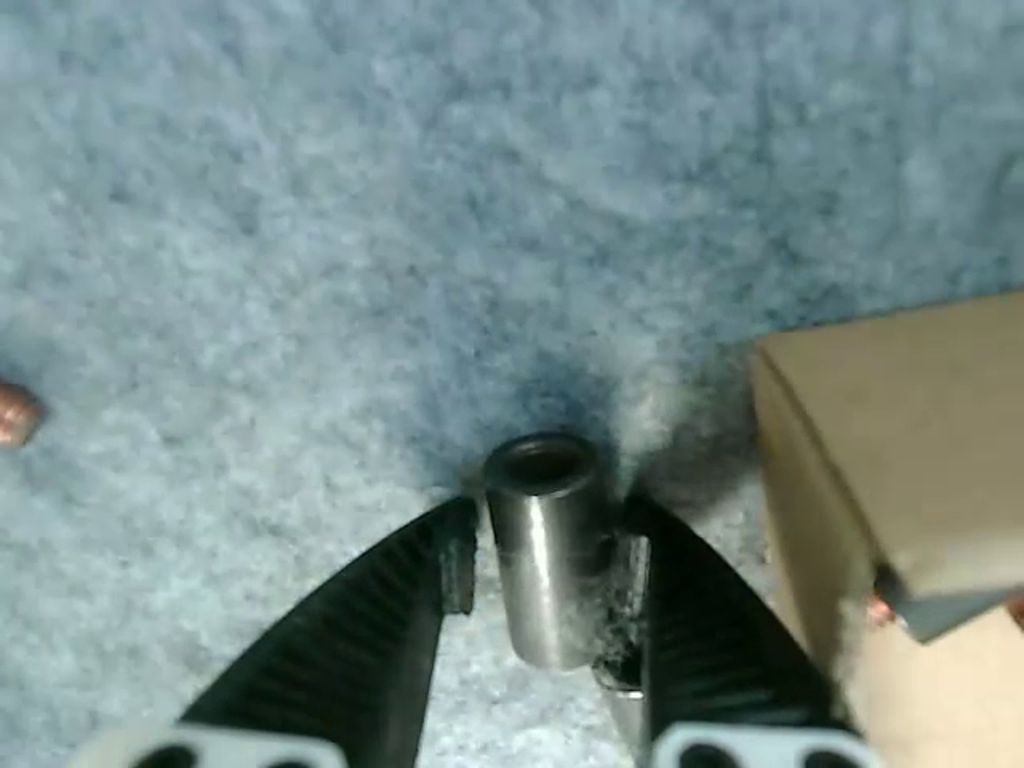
Query: I'm curious how wide the grey metal sleeve is. Give it in cm. Just the number.
Result: 1.7
Query: Find the depth of the grey metal sleeve. Give it in cm. Just the number.
Result: 9.5
Query: the depth at the cardboard box (cm)? Just the number.
Result: 7.1
